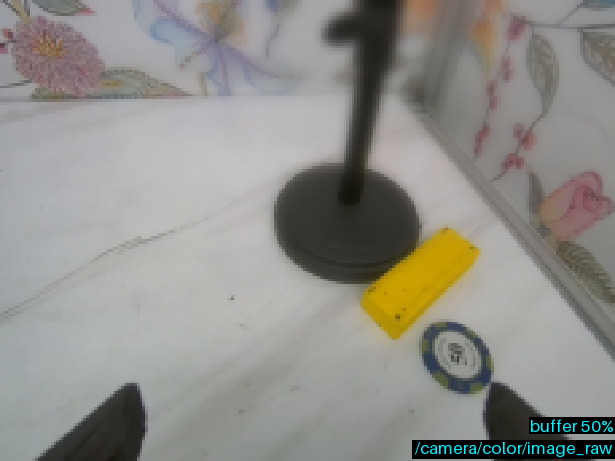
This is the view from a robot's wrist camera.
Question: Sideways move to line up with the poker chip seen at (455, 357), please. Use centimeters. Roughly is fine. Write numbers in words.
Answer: Eight centimetres right.

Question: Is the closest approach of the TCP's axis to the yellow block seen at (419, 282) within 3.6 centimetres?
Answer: No.

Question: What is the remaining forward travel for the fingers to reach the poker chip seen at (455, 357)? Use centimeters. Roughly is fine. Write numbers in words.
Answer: Eight centimetres.

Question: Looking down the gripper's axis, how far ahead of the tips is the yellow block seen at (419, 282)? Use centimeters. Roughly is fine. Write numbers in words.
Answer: Twelve centimetres.

